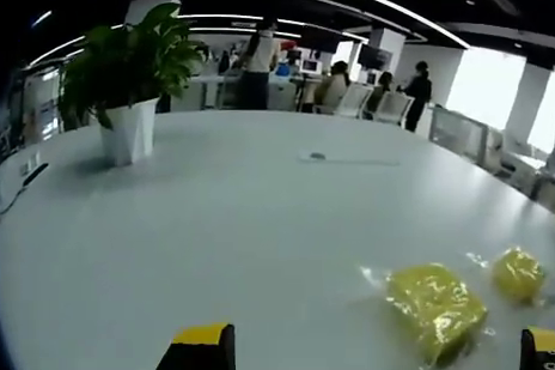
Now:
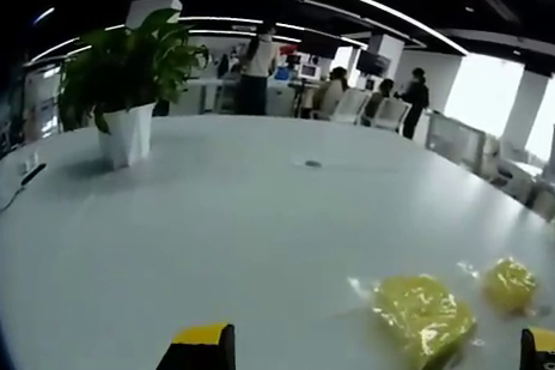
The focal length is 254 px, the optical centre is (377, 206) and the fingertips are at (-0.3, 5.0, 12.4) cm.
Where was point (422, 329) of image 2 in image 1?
[436, 318]
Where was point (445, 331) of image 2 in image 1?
[458, 319]
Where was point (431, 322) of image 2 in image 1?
[444, 310]
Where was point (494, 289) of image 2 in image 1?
[503, 278]
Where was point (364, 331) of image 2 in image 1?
[375, 321]
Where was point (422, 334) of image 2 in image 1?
[437, 322]
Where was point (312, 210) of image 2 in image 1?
[318, 202]
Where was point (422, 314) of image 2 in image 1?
[436, 302]
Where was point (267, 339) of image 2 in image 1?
[274, 332]
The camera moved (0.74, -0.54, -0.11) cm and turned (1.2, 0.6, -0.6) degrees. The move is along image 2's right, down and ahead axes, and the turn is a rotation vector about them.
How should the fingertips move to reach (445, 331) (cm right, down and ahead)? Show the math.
In image 1: (458, 319)
Lens distortion: significant, but it mostly cancels in the depth
Without the rotation = (458, 319) rotated by (-1.2, -0.6, 0.6) degrees = (455, 326)
Disparity in x = 455 − 445 = 10 px
Pixels from centre = 455 − 377 = 78 px
Depth = (focal length × move right − pixels from centre × move ahead) ÷ disparity = (254 × 0.74 − 78 × (-0.11)) ÷ 10 = (187.96 − (-8.58)) ÷ 10 = 196.54 ÷ 10 = 19.7 cm
Right of the camera ≈ 6.0 cm
Down from the camera ≈ 10.9 cm
From the fingertips = (right, down, depth) − fingertips = (6.0, 10.9, 19.7) − (-0.3, 5.0, 12.4) = (6.3, 5.9, 7.3) cm
If I closed now, would that point be between the fingertips? no
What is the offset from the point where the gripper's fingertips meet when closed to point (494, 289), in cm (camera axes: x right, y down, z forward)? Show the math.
In image 1: (503, 278)
Lens distortion: too large to triangulate
Estimated depth ≈ 30.4 cm
Right of the camera ≈ 15.8 cm
Down from the camera ≈ 11.2 cm
From the fingertips = (right, down, depth) − fingertips = (15.8, 11.2, 30.4) − (-0.3, 5.0, 12.4) = (16.1, 6.2, 18.0) cm
If I closed now, would that point be between the fingertips? no
